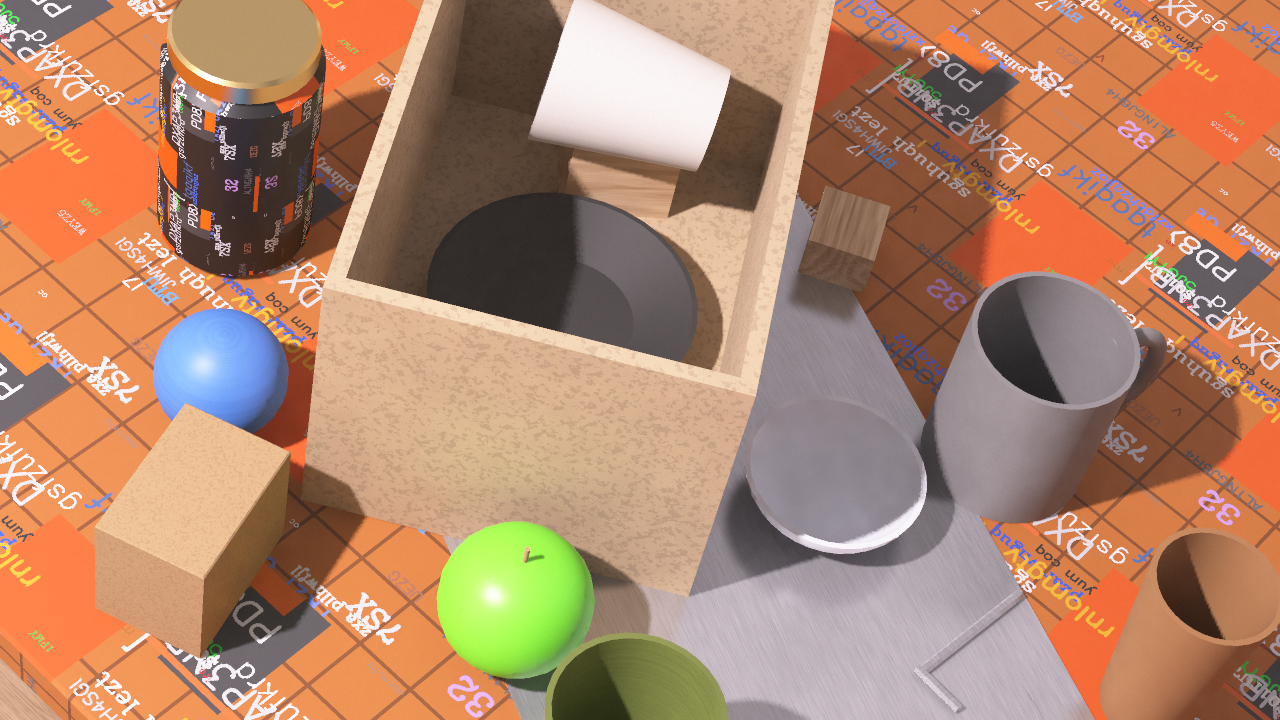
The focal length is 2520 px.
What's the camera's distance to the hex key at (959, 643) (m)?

1.27 meters

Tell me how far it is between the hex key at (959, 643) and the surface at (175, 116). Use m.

0.47 meters

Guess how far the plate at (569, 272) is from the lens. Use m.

1.36 meters

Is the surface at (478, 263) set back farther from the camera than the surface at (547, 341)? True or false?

true

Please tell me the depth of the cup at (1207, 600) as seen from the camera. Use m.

1.23 meters

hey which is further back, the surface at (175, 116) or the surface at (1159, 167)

the surface at (1159, 167)

